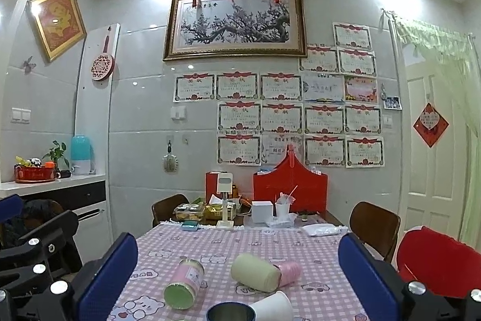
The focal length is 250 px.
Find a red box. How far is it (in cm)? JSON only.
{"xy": [289, 183], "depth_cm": 134.6}
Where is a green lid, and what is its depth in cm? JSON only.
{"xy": [180, 297], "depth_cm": 45.6}
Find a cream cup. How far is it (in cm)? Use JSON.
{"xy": [256, 273], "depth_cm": 54.0}
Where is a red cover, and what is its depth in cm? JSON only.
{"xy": [442, 264], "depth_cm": 52.4}
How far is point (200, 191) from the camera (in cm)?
163.7
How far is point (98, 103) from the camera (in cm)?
168.6
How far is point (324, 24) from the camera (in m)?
1.50
